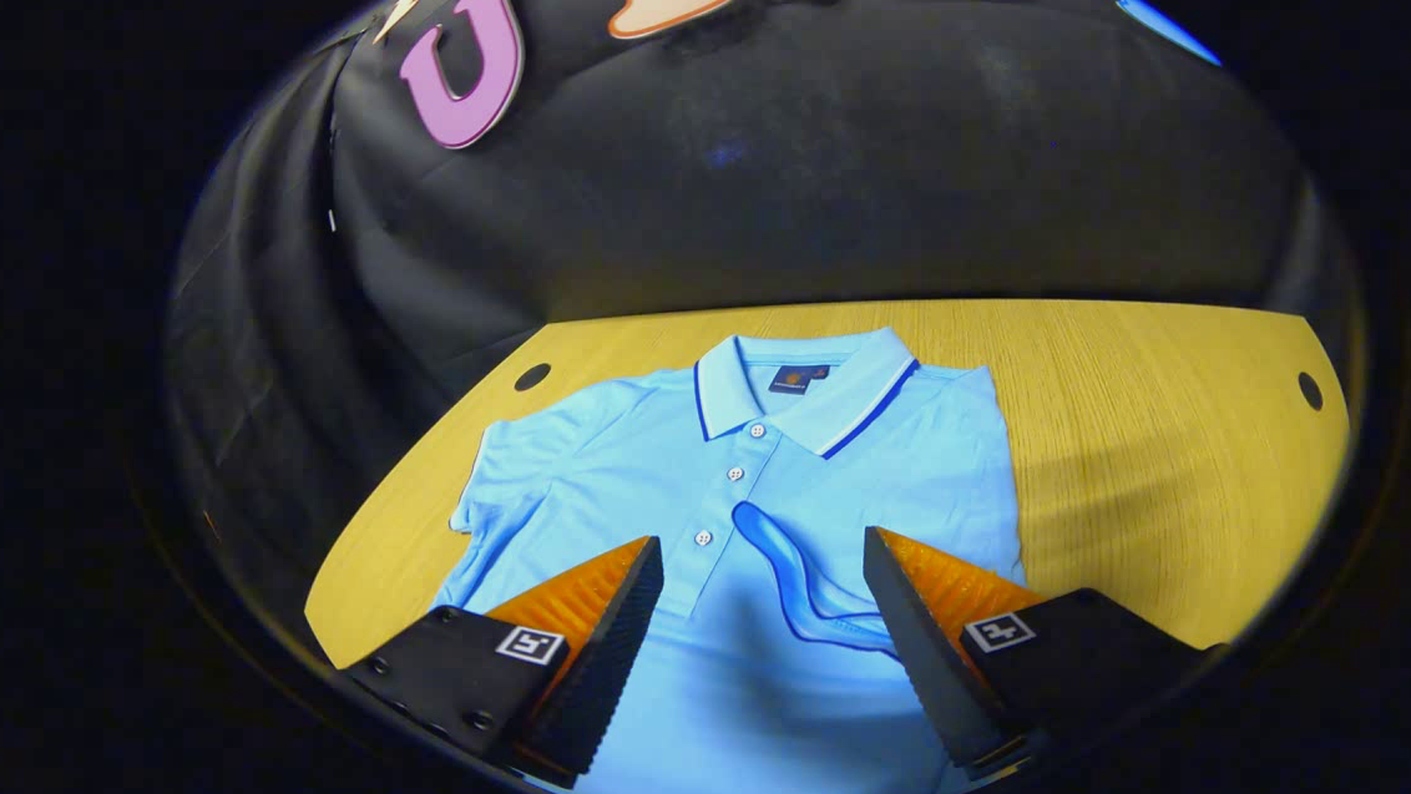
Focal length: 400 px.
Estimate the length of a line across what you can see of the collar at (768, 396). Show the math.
Real size: about 14.8 cm
Edges: (695, 401), (897, 390)
Size in the image = sqrt((897 - 695)^2 + (401 - 390)^2) = 202 px
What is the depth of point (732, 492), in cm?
22.2
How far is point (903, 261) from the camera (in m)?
0.314
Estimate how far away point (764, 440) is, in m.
0.256
